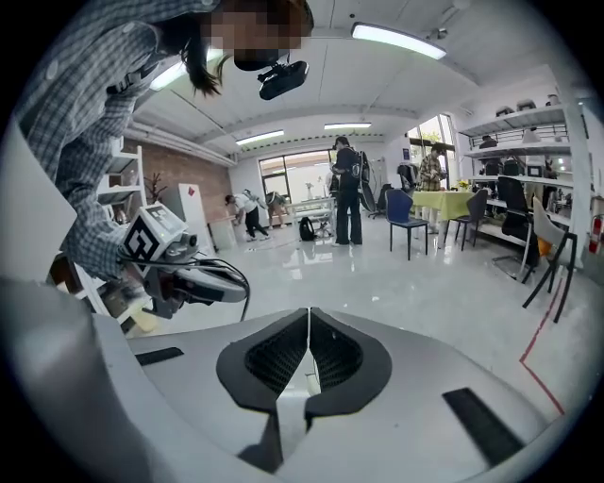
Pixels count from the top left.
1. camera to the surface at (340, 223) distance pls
It's roughly 2.150 meters from the lens.
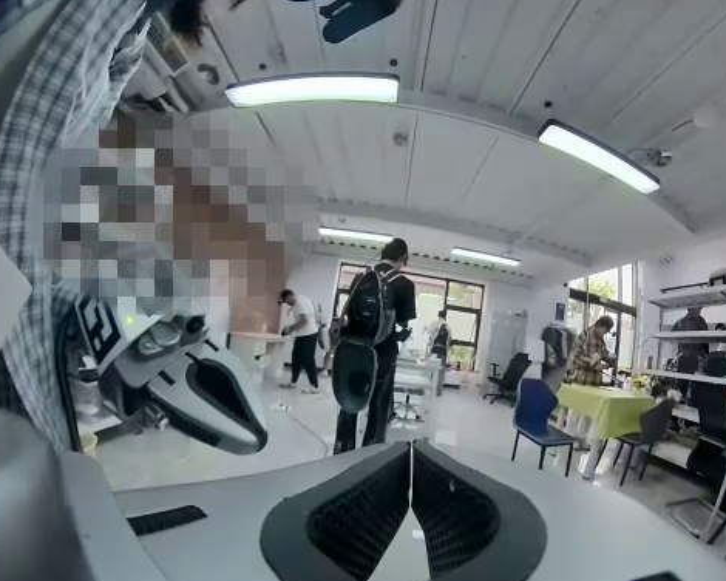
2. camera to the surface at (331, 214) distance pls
It's roughly 3.528 meters from the lens.
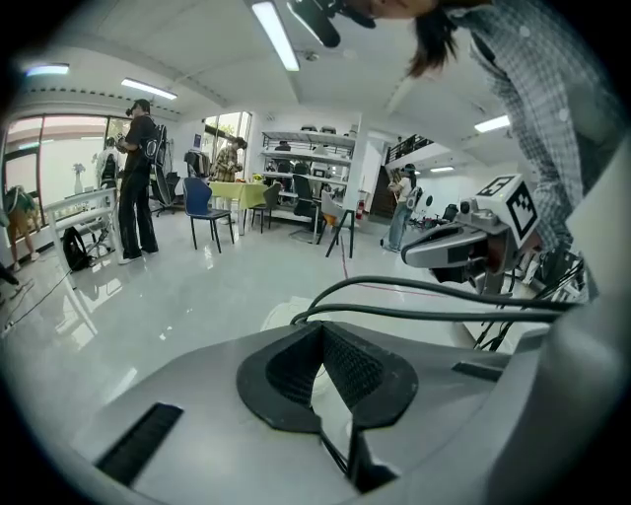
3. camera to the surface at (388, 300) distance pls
It's roughly 1.266 meters from the lens.
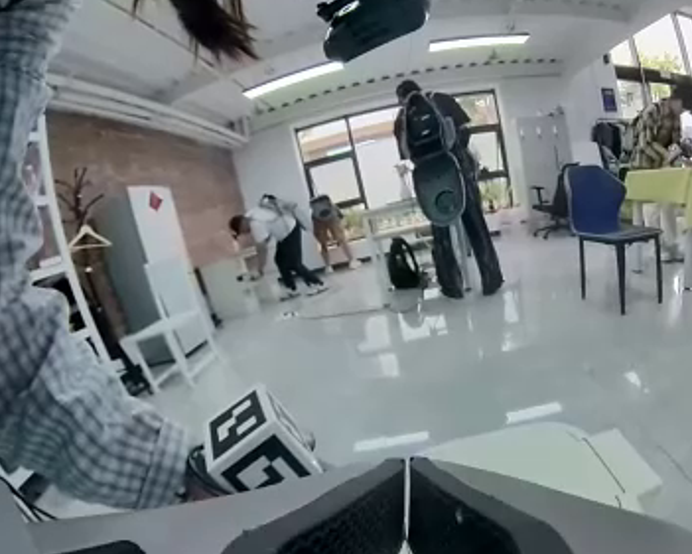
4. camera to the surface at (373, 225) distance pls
It's roughly 2.565 meters from the lens.
